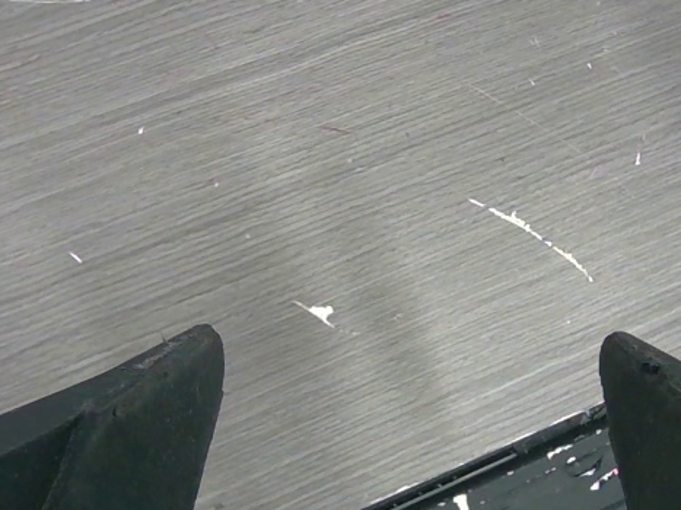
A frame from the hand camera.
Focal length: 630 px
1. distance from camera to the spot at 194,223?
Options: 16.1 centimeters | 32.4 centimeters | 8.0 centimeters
32.4 centimeters
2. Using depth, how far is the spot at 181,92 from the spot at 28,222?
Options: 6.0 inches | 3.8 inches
3.8 inches
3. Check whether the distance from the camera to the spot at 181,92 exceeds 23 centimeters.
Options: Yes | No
Yes
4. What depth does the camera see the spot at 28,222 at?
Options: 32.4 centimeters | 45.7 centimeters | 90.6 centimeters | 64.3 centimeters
32.4 centimeters
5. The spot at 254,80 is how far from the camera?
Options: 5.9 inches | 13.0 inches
13.0 inches
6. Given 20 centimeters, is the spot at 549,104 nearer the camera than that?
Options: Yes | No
No
